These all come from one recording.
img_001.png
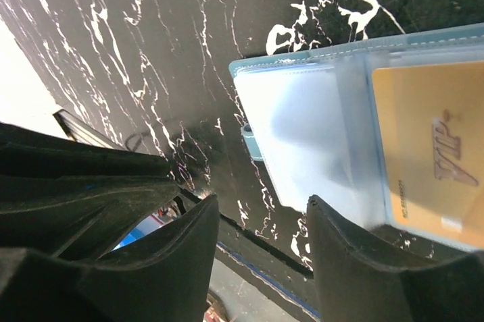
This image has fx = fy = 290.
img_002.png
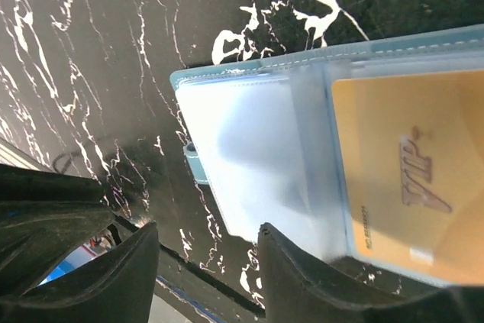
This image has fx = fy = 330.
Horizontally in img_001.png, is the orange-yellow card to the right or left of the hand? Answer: right
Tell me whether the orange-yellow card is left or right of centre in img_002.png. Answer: right
